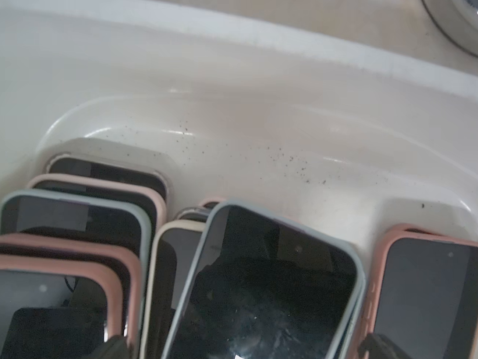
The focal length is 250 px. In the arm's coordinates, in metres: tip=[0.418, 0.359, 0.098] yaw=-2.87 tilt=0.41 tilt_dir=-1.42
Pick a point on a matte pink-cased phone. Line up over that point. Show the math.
Matte pink-cased phone: pixel (6, 262)
Where the gripper would land: (246, 294)
Offset right in the image ≈ -0.105 m
Offset up in the image ≈ 0.022 m
Image right, in the arm's axes = (cos(yaw), sin(yaw)) = (cos(-2.87), sin(-2.87)) = (-0.963, -0.268)
Image up, in the arm's axes = (-sin(yaw), cos(yaw)) = (0.268, -0.963)
Move = offset right · image right + offset up · image up = -0.105 · (-0.963, -0.268) + 0.022 · (0.268, -0.963) = (0.107, 0.007) m
Target = tip + move = (0.418, 0.359) + (0.107, 0.007) = (0.525, 0.366) m
Distance to move = √(0.107² + 0.007²) = 0.107 m
Already lined up (within 0.02 m)? 0.107 ≥ 0.02, so no
